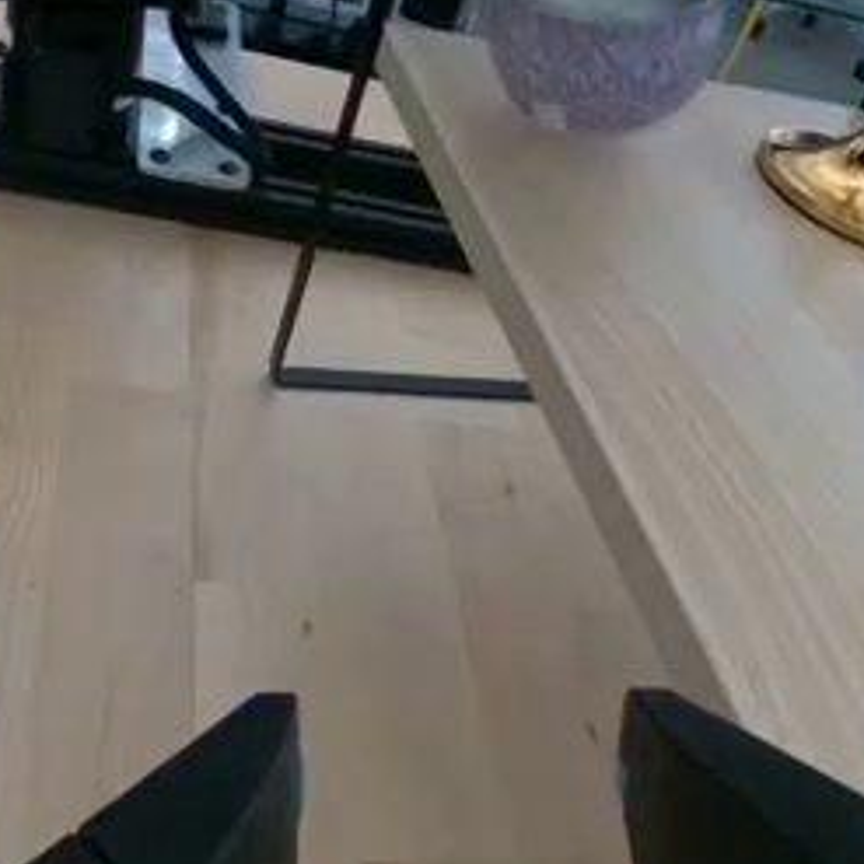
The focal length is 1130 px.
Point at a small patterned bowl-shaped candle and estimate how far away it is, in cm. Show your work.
Location: (603, 29)
Edges: (491, 31), (718, 31)
Size in the image = 718 - 491 = 227 px
Physical size ≈ 6.0 cm
Distance = focal length × physical size / size in the image = 1130 × 6.0 / 227 = 29.9 cm
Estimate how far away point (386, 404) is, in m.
0.462
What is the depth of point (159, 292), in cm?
47.1
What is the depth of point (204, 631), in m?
0.361
